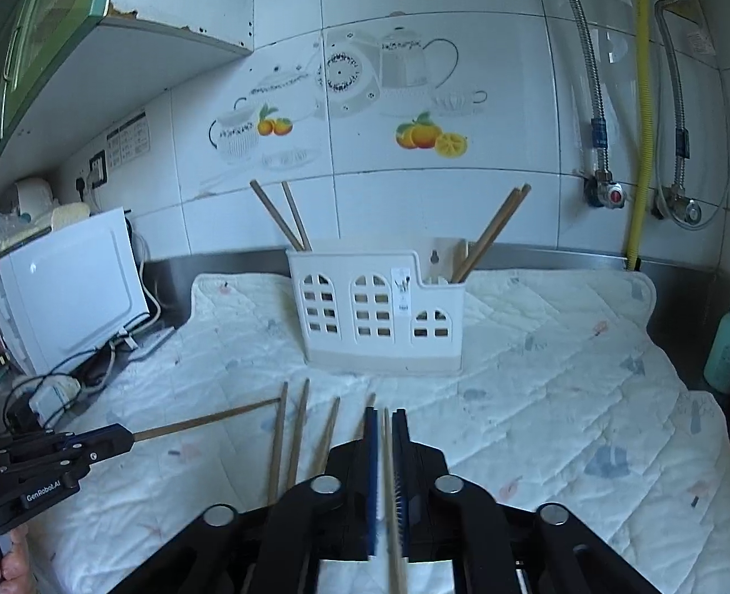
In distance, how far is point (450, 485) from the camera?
7.4 centimetres

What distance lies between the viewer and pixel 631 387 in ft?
0.955

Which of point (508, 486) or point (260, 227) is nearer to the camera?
point (508, 486)

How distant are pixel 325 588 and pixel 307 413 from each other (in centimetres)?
18.6

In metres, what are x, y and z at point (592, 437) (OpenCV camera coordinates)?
(0.207, 0.123, 0.241)

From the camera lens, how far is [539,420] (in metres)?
0.278

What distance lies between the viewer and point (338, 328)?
0.385 m

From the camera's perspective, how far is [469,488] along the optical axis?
0.236ft

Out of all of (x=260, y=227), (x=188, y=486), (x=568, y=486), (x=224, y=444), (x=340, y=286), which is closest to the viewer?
(x=568, y=486)

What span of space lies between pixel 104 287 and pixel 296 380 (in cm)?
45.5

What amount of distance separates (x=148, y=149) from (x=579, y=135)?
2.564ft

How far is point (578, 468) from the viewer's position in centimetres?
21.5

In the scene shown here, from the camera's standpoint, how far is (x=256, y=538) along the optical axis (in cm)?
6.3

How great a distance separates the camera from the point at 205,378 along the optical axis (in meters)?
0.404

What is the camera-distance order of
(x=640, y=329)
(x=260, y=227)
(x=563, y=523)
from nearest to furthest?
(x=563, y=523) → (x=640, y=329) → (x=260, y=227)

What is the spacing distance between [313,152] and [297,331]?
0.276 m

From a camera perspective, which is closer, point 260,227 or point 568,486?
point 568,486

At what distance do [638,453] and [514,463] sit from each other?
0.123 metres

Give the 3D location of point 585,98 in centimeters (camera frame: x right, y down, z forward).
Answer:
(30.0, -29.0, 34.7)

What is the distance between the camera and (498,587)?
1.62 inches

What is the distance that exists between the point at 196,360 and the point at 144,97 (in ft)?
1.773

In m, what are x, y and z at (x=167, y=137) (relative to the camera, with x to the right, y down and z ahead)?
(-0.394, -0.330, 0.549)

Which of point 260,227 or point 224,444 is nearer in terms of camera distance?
point 224,444
